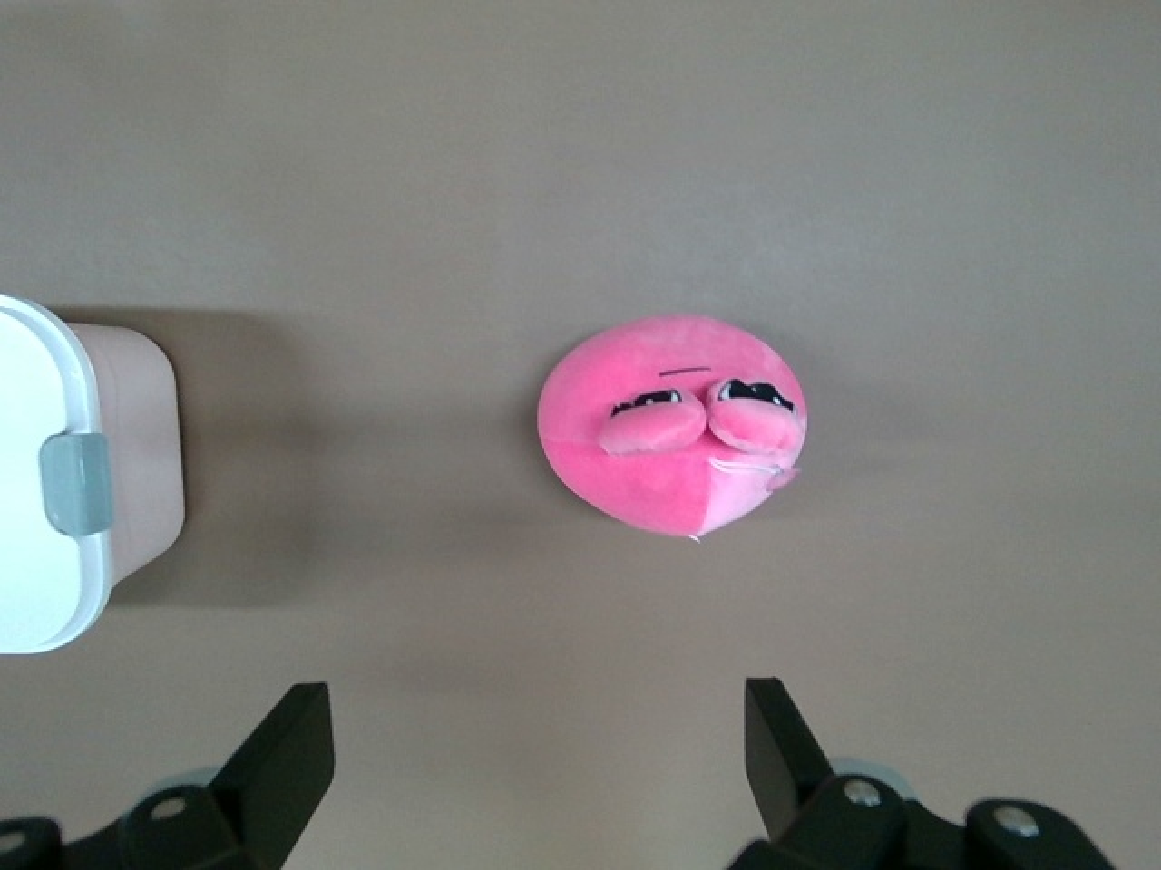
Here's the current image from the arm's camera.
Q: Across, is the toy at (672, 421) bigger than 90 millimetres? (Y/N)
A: Y
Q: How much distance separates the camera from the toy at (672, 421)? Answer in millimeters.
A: approx. 389 millimetres
